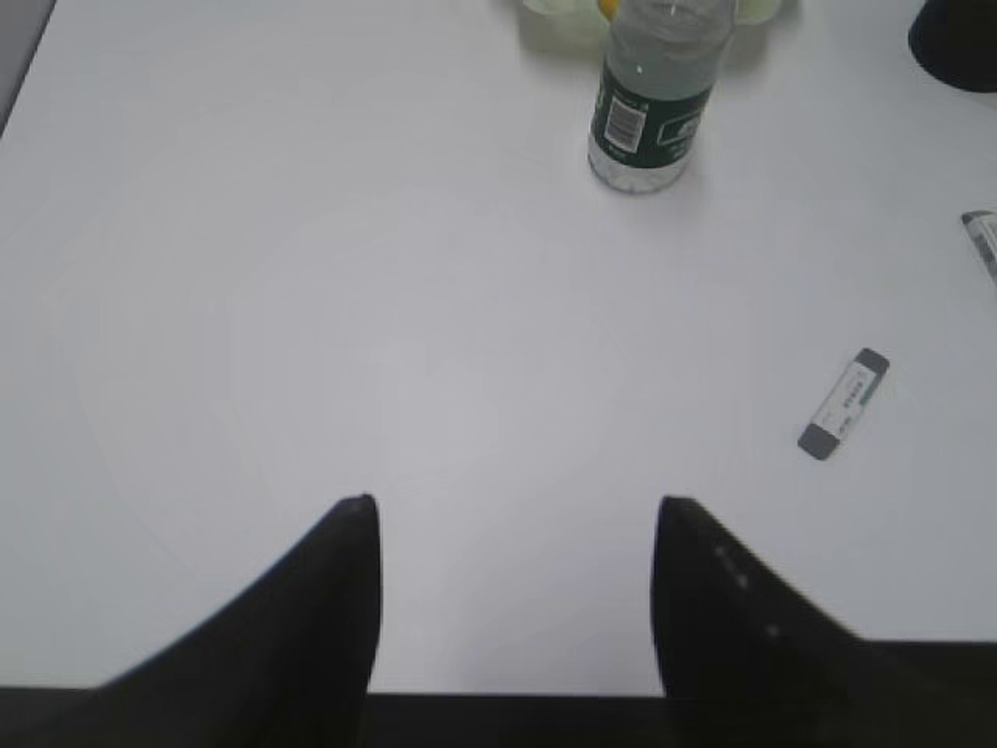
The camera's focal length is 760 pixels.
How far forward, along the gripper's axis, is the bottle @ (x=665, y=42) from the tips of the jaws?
About 285 millimetres, forward only.

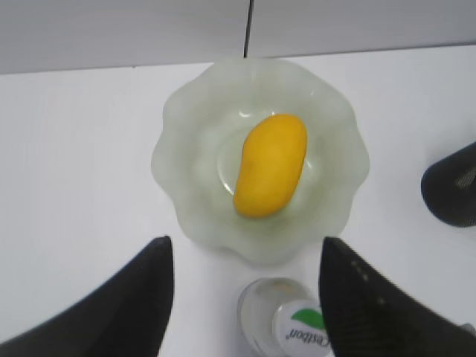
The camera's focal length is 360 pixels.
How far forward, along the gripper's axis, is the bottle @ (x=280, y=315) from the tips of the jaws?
About 65 millimetres, forward only.

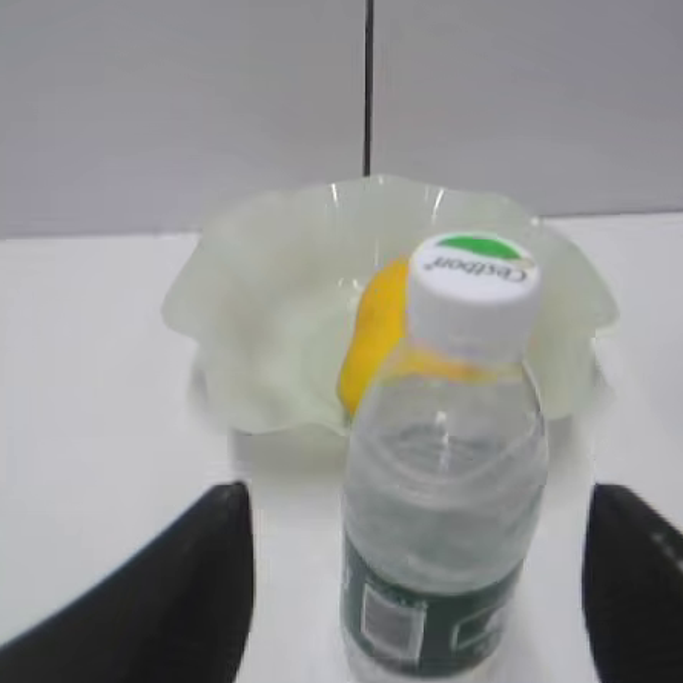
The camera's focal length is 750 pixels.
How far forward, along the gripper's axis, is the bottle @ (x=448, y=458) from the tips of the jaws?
About 72 millimetres, forward only.

